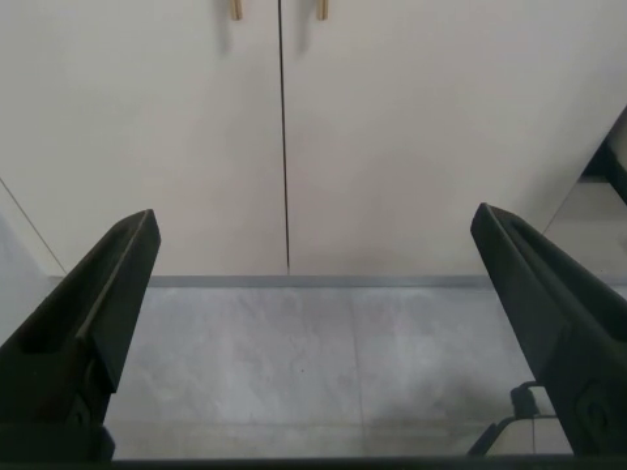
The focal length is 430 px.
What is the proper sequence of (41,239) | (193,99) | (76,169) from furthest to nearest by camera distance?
(41,239)
(76,169)
(193,99)

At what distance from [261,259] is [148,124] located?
0.285 meters

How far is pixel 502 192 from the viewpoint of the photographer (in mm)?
592

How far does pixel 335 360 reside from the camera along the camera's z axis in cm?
73.6

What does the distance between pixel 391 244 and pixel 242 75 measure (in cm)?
34.9

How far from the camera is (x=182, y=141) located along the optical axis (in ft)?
1.670

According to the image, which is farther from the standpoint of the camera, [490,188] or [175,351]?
[175,351]

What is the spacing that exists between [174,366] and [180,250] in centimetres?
21.1

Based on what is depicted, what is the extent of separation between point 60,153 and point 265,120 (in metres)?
0.269

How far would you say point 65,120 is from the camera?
0.479 m

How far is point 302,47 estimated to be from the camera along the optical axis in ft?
1.407

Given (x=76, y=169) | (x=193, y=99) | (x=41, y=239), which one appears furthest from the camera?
(x=41, y=239)

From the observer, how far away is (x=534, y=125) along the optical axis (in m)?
0.512

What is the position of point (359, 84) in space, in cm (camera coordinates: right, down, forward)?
(4.9, -16.3, 46.1)

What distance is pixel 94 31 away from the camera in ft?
1.332

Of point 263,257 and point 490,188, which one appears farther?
point 263,257

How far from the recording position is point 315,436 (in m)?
0.657

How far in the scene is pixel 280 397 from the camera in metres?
0.692

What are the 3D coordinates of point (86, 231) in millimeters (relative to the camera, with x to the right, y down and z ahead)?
(-349, -5, 623)

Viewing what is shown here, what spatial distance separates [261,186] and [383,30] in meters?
0.244

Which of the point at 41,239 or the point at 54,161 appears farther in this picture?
the point at 41,239

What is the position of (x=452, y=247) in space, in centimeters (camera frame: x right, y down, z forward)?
(21.7, 2.0, 67.8)

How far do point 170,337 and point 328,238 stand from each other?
0.348 metres
